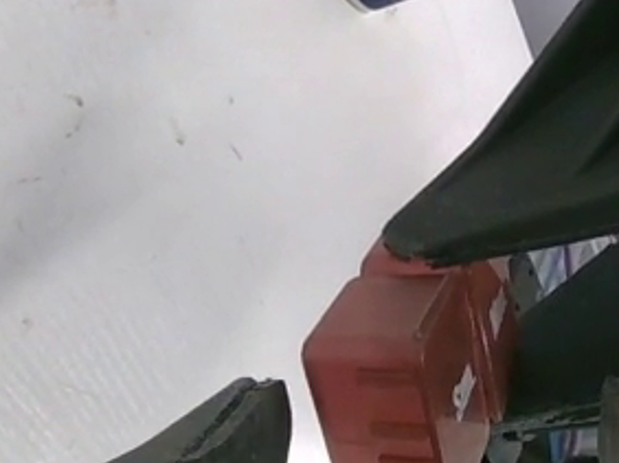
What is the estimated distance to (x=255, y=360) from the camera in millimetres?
323

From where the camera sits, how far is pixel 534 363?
0.600ft

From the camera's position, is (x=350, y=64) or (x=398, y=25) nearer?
(x=350, y=64)

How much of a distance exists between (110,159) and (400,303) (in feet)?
0.539

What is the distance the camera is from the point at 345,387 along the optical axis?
13.8 cm

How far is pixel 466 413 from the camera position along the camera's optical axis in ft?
0.494

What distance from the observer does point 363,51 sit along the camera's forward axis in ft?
1.426

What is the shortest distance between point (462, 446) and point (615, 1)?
9.8 cm

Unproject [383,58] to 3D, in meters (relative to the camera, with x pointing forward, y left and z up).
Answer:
(0.452, -0.039, 0.089)

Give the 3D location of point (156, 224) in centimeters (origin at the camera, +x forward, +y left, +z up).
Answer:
(29.6, 4.9, 0.2)

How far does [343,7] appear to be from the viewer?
0.427 meters

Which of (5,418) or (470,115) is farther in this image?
(470,115)

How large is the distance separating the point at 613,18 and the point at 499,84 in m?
0.419

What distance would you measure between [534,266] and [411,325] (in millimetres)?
460

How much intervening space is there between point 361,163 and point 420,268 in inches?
10.22

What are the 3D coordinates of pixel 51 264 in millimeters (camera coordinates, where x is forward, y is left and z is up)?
(259, 73, -10)

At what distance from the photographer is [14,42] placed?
0.265 m

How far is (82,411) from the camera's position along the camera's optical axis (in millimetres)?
256

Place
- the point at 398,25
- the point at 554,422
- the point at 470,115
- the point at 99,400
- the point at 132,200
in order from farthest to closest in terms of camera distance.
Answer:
the point at 470,115
the point at 398,25
the point at 132,200
the point at 99,400
the point at 554,422

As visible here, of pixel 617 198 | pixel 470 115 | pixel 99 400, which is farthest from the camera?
pixel 470 115

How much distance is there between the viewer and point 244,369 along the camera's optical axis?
31.8 cm

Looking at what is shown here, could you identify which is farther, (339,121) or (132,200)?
(339,121)

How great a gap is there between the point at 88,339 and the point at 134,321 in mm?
19
